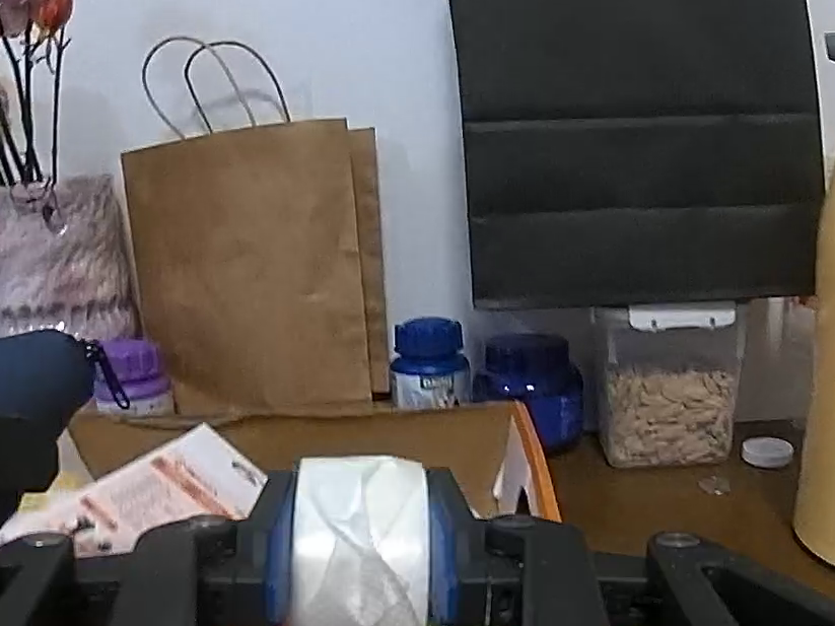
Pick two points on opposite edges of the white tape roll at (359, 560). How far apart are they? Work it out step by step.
True span: about 2.0 cm
Opposite edges: (291, 568), (428, 575)
Span in pixels = sqrt((428 - 291)^2 + (575 - 568)^2) = 137 px
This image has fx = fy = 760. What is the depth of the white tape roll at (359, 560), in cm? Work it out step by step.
Depth = focal length * true span / span in pixels = 760 * 2.0 / 137 = 11.1 cm
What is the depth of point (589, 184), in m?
0.491
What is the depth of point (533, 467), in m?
0.382
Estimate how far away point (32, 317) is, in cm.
58.0
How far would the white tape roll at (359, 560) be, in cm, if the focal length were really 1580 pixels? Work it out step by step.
Depth = focal length * true span / span in pixels = 1580 * 2.0 / 137 = 23.1 cm
